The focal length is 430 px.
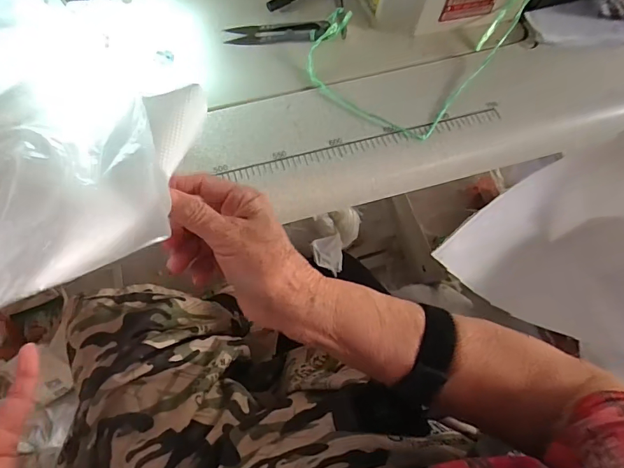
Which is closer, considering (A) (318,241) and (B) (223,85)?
(B) (223,85)

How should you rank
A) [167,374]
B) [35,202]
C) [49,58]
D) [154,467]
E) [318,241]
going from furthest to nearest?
[318,241], [167,374], [154,467], [49,58], [35,202]

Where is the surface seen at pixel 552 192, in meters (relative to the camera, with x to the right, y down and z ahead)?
(0.256, -0.044, 0.475)

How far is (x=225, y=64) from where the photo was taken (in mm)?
394

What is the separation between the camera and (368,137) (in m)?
0.368

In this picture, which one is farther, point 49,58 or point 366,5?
point 366,5

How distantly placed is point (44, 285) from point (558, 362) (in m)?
0.307

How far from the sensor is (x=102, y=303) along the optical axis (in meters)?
0.507

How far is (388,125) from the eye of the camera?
37.1 cm

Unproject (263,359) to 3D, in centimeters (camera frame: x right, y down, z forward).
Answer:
(-6.7, 17.2, 58.2)

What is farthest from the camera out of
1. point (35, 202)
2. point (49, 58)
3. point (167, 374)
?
point (167, 374)

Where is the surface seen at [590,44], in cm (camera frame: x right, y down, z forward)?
(26.1, -17.8, 42.0)

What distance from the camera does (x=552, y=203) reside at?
483 mm

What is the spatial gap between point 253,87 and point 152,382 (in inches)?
12.75

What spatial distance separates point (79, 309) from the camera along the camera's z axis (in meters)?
0.502

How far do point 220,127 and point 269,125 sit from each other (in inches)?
1.65

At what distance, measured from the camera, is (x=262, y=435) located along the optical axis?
15.66 inches

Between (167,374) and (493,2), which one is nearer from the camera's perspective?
(493,2)

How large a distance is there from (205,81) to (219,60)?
29 mm

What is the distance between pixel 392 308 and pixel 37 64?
0.333 metres

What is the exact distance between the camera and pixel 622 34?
1.385 feet

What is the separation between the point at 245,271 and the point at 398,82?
24.2 cm

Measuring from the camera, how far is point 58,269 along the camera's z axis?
0.197 metres
